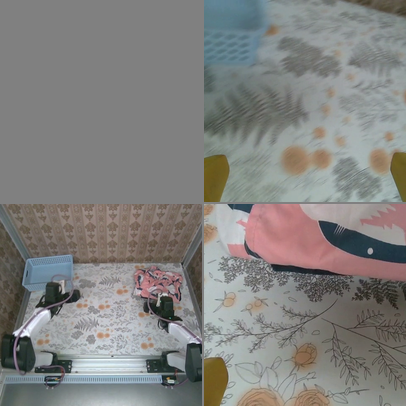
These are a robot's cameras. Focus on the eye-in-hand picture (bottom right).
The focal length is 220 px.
Tell me how to nudge the arm so it's aiming right at the coral-pink garment at (373, 208). [centimeters]
Roughly 2.8 cm right and 5.8 cm up.
How far in front of the end effector tip, along its axis, is the coral-pink garment at (373, 208) in centimeters?
Roughly 8.0 cm.
